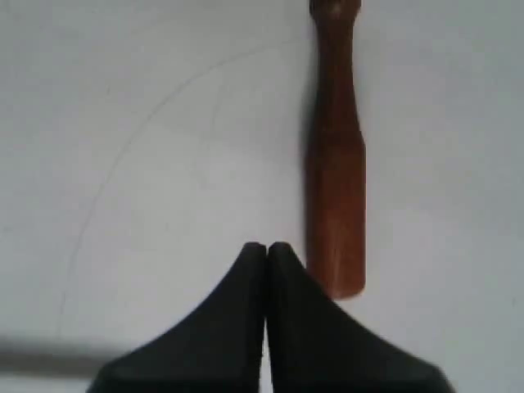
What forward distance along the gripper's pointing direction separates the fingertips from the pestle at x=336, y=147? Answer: In the gripper's forward direction, the gap from the tips to the pestle at x=336, y=147 measures 8.0 cm.
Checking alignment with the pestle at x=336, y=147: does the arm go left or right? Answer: The lateral correction needed for the pestle at x=336, y=147 is to the right.
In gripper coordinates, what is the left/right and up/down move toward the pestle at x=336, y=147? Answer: In gripper coordinates, pointing the fingers straight at the pestle at x=336, y=147 calls for a shift of 3.4 cm right and 2.2 cm up.
